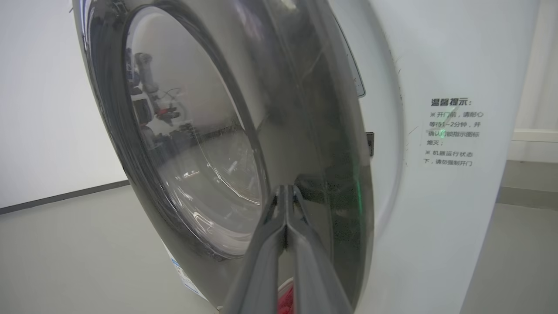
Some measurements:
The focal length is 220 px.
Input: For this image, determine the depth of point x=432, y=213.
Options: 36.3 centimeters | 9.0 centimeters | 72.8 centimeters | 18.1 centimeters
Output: 18.1 centimeters
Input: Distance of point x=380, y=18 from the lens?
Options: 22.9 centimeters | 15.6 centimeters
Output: 15.6 centimeters
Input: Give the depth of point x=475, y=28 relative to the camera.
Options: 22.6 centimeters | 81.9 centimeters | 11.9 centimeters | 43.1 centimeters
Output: 11.9 centimeters
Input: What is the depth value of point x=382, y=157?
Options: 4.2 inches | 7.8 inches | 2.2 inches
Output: 7.8 inches
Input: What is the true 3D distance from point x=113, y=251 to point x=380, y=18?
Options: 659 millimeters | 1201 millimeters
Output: 1201 millimeters
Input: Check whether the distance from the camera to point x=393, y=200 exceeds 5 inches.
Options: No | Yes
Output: Yes
